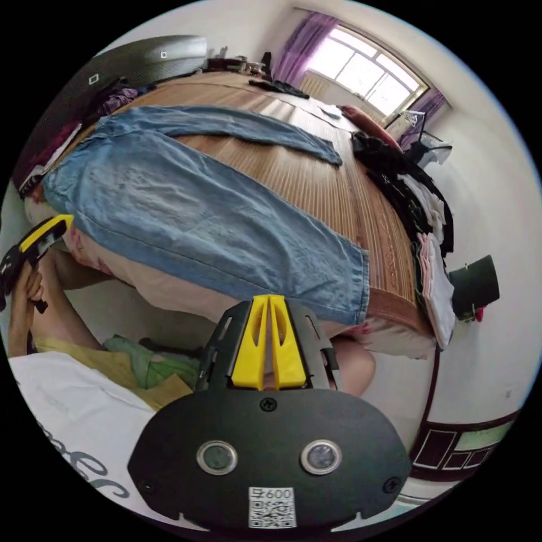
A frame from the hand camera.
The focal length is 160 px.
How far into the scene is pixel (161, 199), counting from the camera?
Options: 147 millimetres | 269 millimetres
269 millimetres
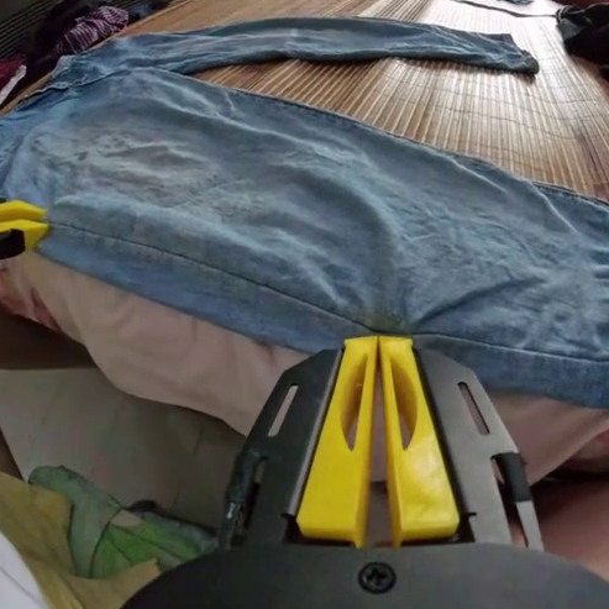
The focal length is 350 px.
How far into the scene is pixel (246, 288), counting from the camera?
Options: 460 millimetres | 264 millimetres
264 millimetres
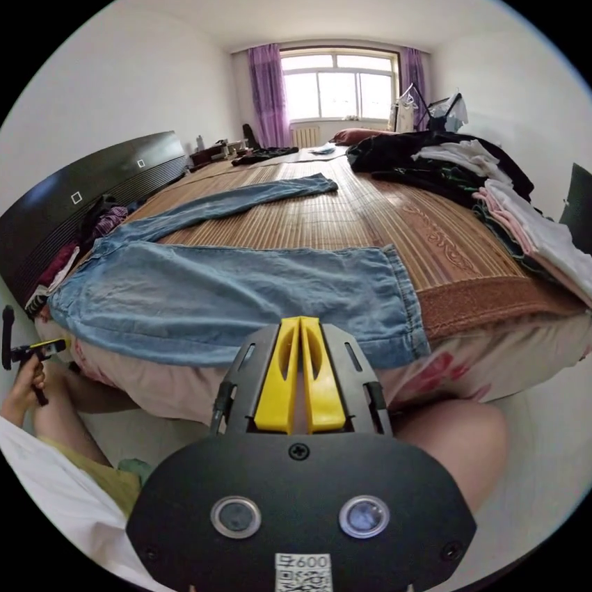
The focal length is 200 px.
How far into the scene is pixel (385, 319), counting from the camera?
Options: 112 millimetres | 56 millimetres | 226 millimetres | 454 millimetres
226 millimetres
